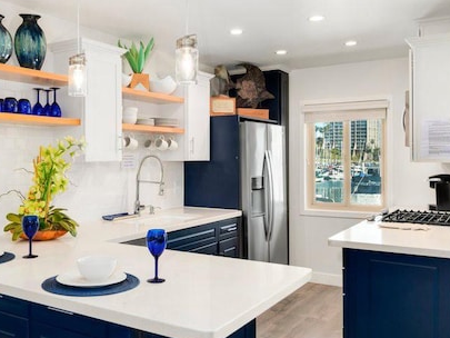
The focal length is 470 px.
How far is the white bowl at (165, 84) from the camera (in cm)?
414.5
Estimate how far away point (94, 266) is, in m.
1.806
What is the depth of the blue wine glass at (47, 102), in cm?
318.1
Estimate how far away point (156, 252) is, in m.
1.805
